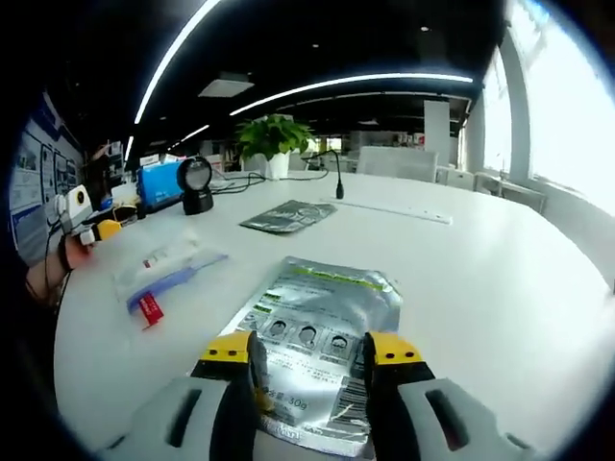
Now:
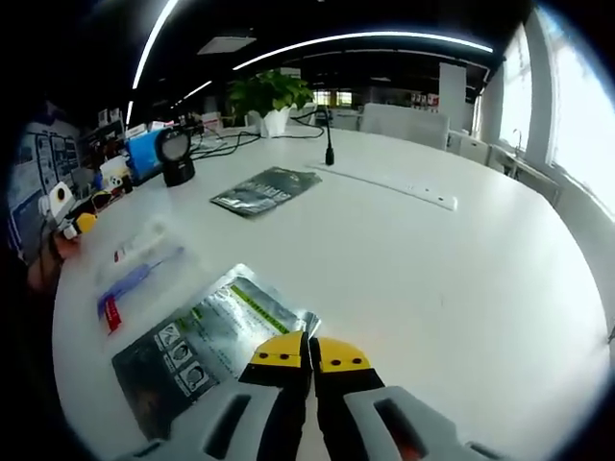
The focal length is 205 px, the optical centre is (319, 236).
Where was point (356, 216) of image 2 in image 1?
[374, 232]
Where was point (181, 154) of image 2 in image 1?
[202, 184]
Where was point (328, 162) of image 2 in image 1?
[338, 196]
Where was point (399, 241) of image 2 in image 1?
[413, 245]
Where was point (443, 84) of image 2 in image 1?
[428, 122]
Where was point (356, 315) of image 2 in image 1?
[396, 290]
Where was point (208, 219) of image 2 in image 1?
[242, 237]
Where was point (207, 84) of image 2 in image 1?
[204, 128]
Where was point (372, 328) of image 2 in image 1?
[411, 298]
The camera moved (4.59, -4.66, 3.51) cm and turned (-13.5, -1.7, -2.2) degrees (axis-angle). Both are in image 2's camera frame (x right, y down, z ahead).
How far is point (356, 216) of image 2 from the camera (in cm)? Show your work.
Same point in image 1: (374, 232)
Lens distortion: small
With the camera's turn undone = (374, 232) rotated by (13.5, 1.7, 2.2) degrees = (384, 185)
Parallax in y = 185 − 216 = -31 px
Pixels from centre = 185 − 236 = -51 px
Depth = (focal length × move down − pixels from centre × move ahead) / parallax = (205 × (-4.66) − (-51) × 3.51) / (-31) = (-955.3 − (-179.01)) / (-31) = -776.29 / (-31) = 25.0 cm
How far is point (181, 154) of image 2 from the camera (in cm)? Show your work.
Same point in image 1: (202, 184)
Lens distortion: too large to triangulate
Estimated depth ≈ 34.7 cm
